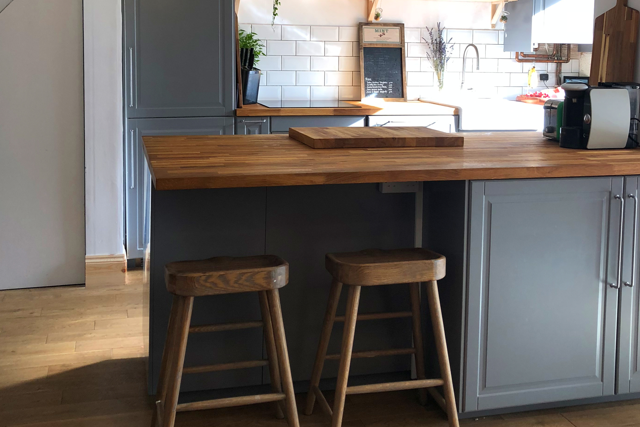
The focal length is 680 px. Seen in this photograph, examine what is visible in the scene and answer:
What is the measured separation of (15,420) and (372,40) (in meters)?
3.57

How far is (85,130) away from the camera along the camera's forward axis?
12.2 ft

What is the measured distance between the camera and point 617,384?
94.0 inches

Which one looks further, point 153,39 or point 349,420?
point 153,39

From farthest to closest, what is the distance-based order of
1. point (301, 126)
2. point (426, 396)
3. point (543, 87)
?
point (543, 87) → point (301, 126) → point (426, 396)

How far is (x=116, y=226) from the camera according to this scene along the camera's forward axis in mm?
3818

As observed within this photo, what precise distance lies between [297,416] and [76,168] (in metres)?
2.33

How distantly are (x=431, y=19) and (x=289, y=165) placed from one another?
340 cm

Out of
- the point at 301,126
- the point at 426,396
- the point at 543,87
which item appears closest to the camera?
the point at 426,396

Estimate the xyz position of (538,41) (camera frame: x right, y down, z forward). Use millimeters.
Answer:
(1543, -1218, 4815)

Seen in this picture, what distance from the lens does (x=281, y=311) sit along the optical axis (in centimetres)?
240

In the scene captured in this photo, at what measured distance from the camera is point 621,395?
2.48 meters

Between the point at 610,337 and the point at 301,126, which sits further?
the point at 301,126

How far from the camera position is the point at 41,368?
9.11ft

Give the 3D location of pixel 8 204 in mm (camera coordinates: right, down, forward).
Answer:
(-1698, -51, 3732)

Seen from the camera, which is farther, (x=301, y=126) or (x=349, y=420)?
(x=301, y=126)

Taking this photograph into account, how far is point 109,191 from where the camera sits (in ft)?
12.5

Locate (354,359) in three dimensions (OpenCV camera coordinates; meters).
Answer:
(0.13, 0.55, 2.54)

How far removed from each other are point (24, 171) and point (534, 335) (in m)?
2.81

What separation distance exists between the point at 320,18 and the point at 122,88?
5.49 ft

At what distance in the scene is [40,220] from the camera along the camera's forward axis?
3.79 metres

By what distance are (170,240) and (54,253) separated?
6.07 feet

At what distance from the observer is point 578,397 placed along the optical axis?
92.6 inches
